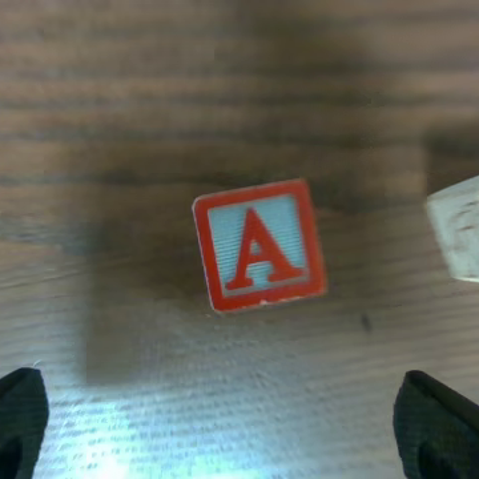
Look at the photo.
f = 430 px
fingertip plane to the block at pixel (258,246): 1.0in
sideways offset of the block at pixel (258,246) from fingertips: right: 0.4in
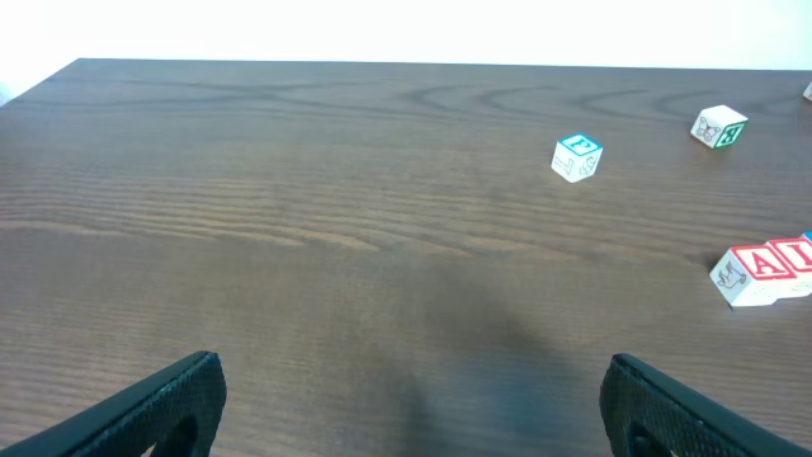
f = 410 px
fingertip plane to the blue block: 11.3in
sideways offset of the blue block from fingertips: right: 5.9in
